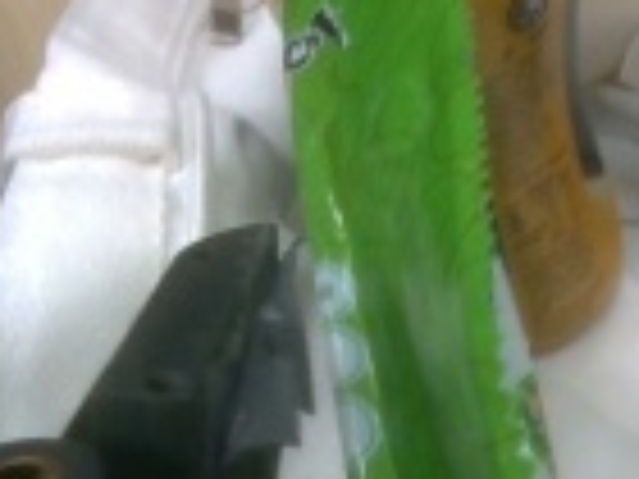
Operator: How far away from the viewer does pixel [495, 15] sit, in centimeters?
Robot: 16.9 centimeters
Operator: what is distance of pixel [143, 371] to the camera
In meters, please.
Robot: 0.076 meters
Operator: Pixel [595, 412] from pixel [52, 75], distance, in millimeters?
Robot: 146 millimeters
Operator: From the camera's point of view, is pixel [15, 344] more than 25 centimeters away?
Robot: No
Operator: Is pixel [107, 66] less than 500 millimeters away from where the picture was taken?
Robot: Yes
